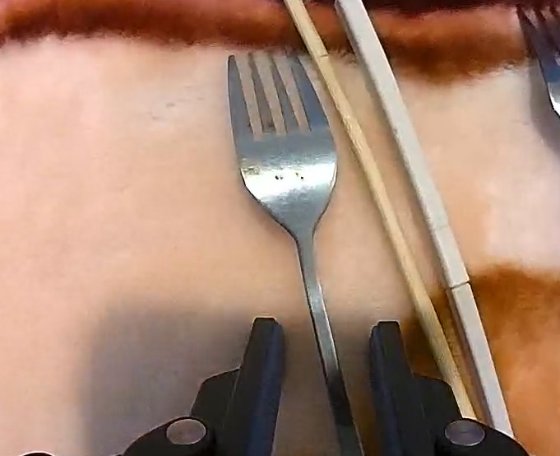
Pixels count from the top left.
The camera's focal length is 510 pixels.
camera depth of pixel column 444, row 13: 144 mm
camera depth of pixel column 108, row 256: 128 mm
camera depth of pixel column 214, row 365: 123 mm
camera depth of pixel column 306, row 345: 124 mm
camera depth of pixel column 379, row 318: 126 mm
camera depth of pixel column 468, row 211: 131 mm
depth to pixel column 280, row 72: 135 mm
